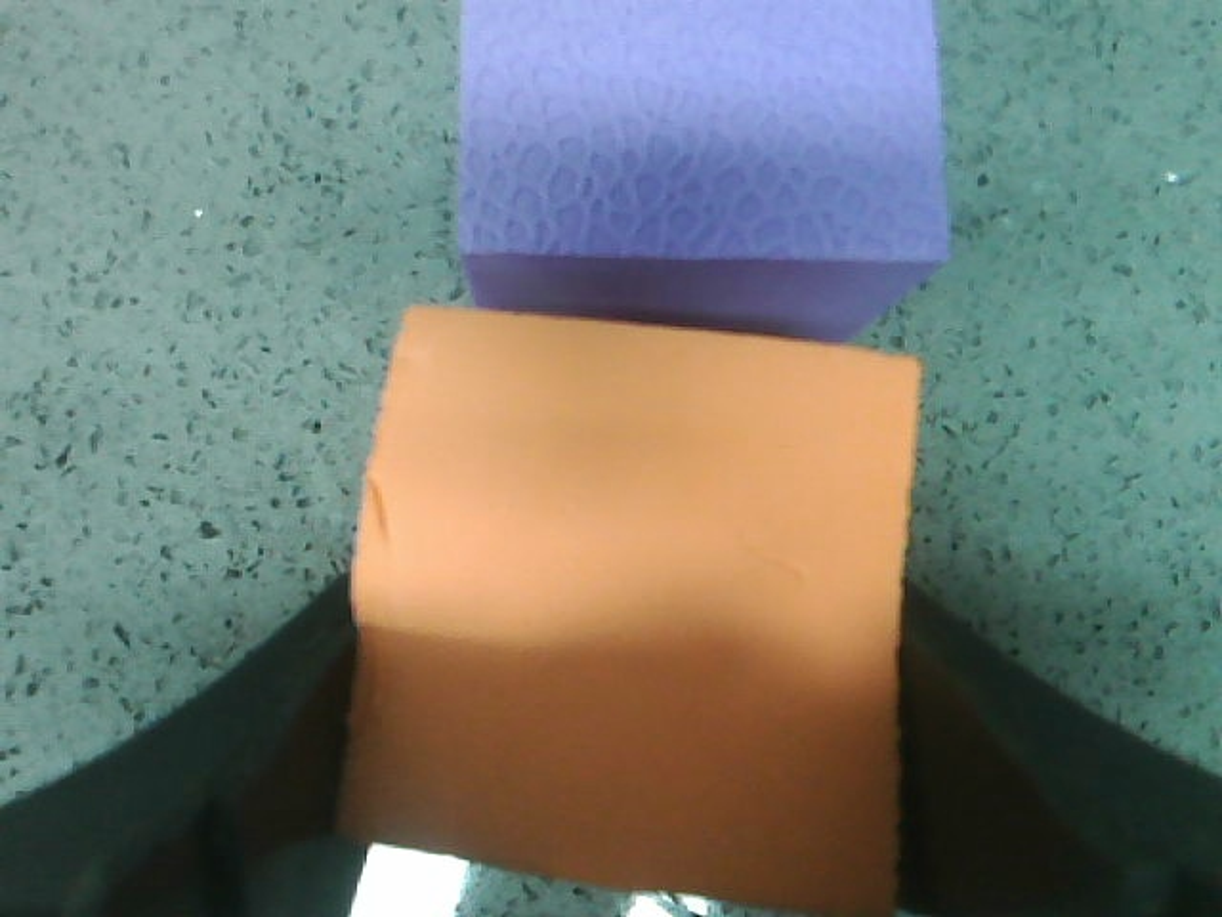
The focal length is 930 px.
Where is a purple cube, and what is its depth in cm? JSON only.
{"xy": [711, 163], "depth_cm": 11.6}
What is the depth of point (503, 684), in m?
0.097
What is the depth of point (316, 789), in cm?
8.8
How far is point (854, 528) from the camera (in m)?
0.100
